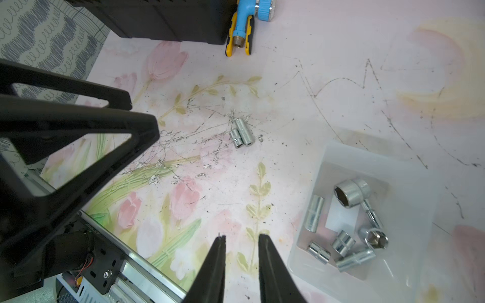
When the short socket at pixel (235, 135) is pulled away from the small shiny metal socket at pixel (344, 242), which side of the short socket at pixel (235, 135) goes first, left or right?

left

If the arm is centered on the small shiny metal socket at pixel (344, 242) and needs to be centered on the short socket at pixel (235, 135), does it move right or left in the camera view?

left

